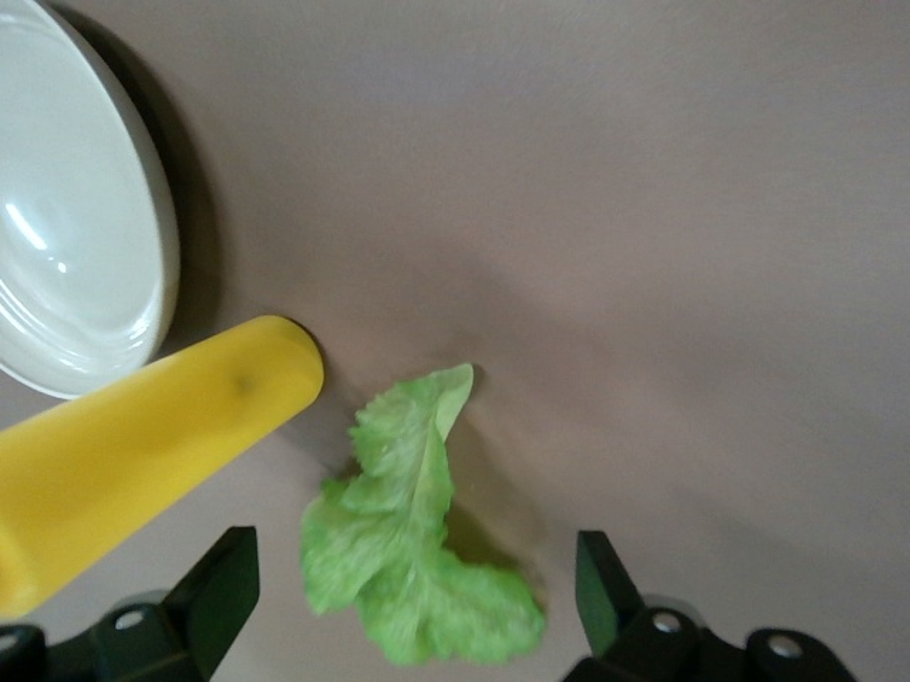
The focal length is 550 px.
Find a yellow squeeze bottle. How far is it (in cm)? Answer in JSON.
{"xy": [90, 468], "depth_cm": 15.6}
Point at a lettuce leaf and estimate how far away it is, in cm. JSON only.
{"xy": [374, 554], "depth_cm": 25.8}
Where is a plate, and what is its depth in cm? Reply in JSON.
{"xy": [90, 255], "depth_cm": 28.2}
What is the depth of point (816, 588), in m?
0.204
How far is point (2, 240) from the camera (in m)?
0.302
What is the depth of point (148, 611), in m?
0.109
